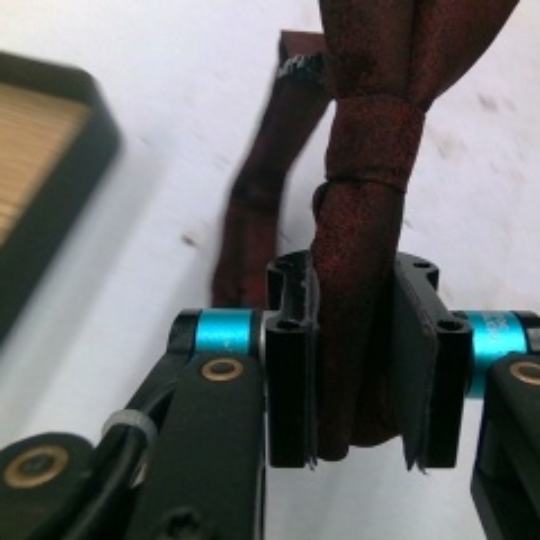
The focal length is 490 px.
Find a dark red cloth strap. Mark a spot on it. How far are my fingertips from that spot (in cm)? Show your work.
Where the fingertips would meet: at (343, 302), depth ~ 11.4 cm
Dark red cloth strap: at (379, 122), depth ~ 7.6 cm
Forward = object depth - fingertip depth = 7.6 - 11.4 = -3.8 cm
Right of the fingertips ~ 0.3 cm
Down from the fingertips ~ -3.0 cm
Total distance = sqrt(forward**2 + right**2 + down**2) = sqrt((-3.8)**2 + 0.3**2 + (-3.0)**2) = 4.9 cm
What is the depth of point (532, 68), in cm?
22.7
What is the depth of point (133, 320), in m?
0.187
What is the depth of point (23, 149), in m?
0.213
